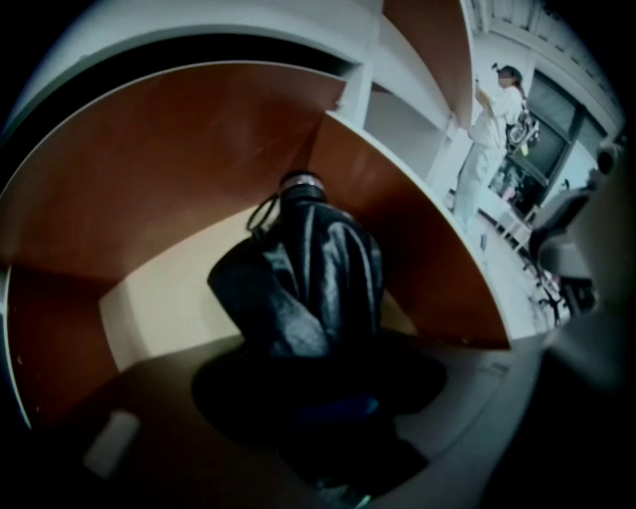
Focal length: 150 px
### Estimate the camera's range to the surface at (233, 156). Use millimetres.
approx. 87 millimetres

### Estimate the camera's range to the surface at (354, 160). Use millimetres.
approx. 112 millimetres

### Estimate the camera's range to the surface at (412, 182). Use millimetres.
approx. 89 millimetres

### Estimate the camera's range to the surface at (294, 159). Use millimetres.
approx. 129 millimetres

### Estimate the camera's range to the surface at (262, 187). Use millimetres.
approx. 134 millimetres

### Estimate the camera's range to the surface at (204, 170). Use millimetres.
approx. 80 millimetres

